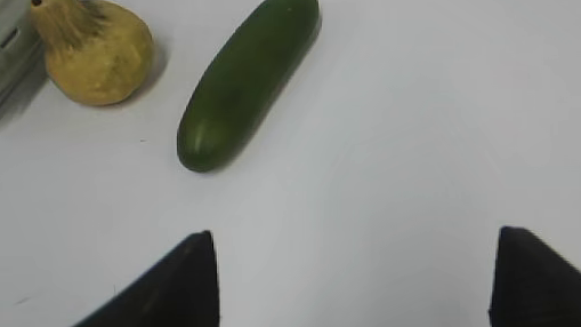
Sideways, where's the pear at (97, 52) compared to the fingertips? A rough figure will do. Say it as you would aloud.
one hundred sixty-nine millimetres left
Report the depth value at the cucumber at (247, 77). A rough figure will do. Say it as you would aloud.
three hundred ninety-two millimetres
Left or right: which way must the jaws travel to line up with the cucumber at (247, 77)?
left
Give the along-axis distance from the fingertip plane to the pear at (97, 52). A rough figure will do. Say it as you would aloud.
two hundred seventy-seven millimetres
